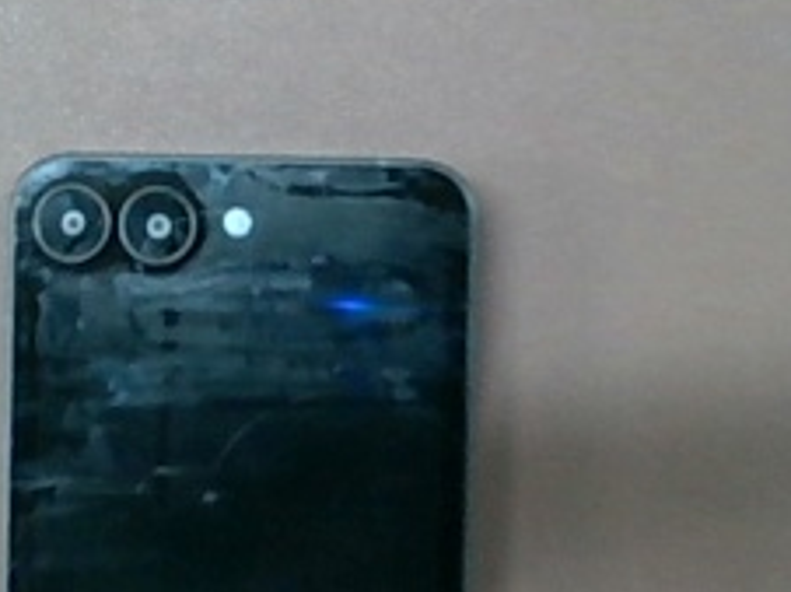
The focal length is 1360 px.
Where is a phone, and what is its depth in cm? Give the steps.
Position in the image: (239, 334)
Opposite edges: (11, 416), (466, 426)
Apparent size = √((466 − 11)² + (426 − 416)²) = 455 px
Actual size ≈ 6.9 cm
Distance from the camera = focal length × actual size / apparent size = 1360 × 6.9 / 455 = 20.6 cm
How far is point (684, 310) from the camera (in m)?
0.216
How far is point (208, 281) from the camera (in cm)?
20.5
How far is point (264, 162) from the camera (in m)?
0.204
